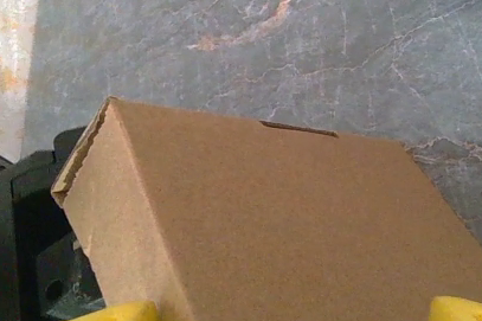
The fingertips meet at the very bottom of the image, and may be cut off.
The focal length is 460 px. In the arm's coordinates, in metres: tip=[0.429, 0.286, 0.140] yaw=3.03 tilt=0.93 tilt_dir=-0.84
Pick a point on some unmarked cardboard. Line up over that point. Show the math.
Unmarked cardboard: pixel (293, 250)
Going straight down, the gripper lands at: (293, 319)
Error right in the picture ≈ -0.013 m
Error up in the picture ≈ 0.012 m
Picture right, in the arm's axes = (cos(yaw), sin(yaw)) = (cos(3.03), sin(3.03)) = (-0.994, 0.111)
Picture up, in the arm's axes = (-sin(yaw), cos(yaw)) = (-0.111, -0.994)
Move = error right × picture right + error up × picture up = -0.013 × (-0.994, 0.111) + 0.012 × (-0.111, -0.994) = (0.012, -0.013) m
Target = tip + move = (0.429, 0.286) + (0.012, -0.013) = (0.441, 0.273) m
Length of the move = √(0.012² + (-0.013)²) = 0.018 m
Lined up to begin with (within 0.02 m)? 0.018 < 0.02, so yes
